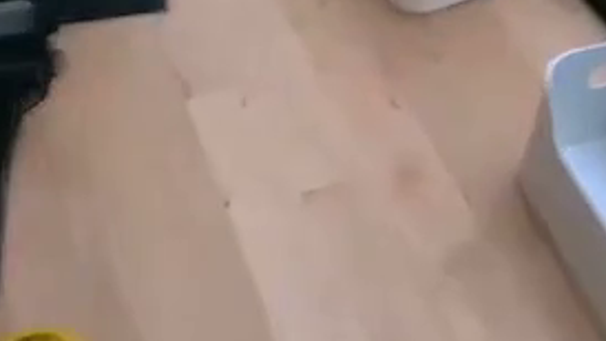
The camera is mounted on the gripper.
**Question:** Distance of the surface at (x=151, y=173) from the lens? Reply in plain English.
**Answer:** 17.9 inches or so.

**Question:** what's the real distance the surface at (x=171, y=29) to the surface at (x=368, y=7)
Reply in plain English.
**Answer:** I'd say 5.8 inches.

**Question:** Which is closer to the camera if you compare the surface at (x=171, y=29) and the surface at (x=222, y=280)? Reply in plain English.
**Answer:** Closer: the surface at (x=222, y=280)

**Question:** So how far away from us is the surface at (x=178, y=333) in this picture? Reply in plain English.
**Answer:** Looks like 15.2 inches.

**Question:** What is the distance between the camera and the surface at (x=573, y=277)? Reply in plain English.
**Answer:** I'd say 16.5 inches.

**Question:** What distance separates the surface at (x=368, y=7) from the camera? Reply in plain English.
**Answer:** Roughly 22.0 inches.

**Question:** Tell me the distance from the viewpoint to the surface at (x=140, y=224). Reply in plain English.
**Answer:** The depth is 16.9 inches.

